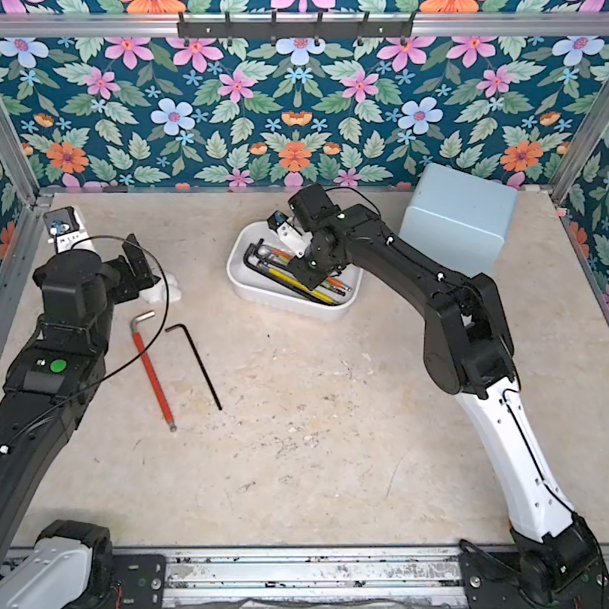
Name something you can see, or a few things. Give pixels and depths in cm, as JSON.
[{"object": "red handled hex key", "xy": [136, 337], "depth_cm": 100.0}, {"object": "aluminium base rail", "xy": [478, 591], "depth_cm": 74.5}, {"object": "pale blue stacked box", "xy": [466, 220], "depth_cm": 95.7}]
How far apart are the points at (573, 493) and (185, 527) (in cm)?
58.5
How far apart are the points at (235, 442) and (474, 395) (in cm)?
40.0
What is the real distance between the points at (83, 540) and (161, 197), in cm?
73.1
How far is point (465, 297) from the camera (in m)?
0.677
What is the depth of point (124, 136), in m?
1.154
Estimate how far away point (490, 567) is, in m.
0.760
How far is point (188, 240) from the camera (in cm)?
114.5
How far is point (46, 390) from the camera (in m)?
0.535
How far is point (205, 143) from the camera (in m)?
1.176
